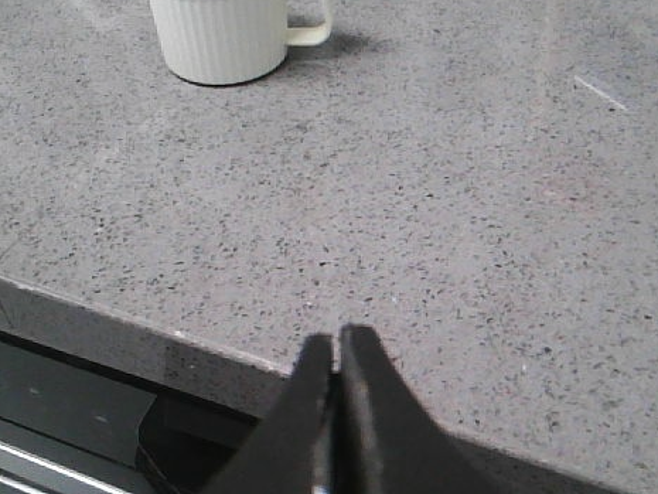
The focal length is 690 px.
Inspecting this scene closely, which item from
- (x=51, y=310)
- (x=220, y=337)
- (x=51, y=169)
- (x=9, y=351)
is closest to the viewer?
(x=220, y=337)

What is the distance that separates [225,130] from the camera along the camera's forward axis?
0.363 metres

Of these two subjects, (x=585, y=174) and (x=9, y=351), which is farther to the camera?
(x=9, y=351)

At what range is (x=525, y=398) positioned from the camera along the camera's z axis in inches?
9.52

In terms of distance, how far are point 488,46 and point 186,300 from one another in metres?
0.247

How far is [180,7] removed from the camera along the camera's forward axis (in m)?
0.354

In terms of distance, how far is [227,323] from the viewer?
0.891ft

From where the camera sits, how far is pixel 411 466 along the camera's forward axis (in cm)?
7.6

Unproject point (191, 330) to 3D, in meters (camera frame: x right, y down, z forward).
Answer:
(-0.052, 0.032, 0.270)

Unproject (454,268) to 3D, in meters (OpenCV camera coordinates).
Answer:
(0.052, 0.009, 0.286)

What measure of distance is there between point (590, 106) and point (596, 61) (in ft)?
0.158

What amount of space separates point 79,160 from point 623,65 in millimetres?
301

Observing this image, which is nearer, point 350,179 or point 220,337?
point 220,337

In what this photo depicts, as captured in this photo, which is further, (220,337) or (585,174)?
(585,174)

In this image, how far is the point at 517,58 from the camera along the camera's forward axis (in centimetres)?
39.9

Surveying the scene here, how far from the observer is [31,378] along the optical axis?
0.383 m

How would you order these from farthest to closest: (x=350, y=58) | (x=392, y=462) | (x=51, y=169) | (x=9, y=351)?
(x=350, y=58) > (x=9, y=351) > (x=51, y=169) > (x=392, y=462)

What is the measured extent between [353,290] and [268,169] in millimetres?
90

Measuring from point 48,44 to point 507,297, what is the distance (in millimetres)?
338

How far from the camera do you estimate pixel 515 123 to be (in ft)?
1.161

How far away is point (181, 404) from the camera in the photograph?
12.83 inches

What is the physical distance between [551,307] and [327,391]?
19.5 cm

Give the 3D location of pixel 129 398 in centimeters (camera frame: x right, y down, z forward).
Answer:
(-10.0, 7.5, 35.7)
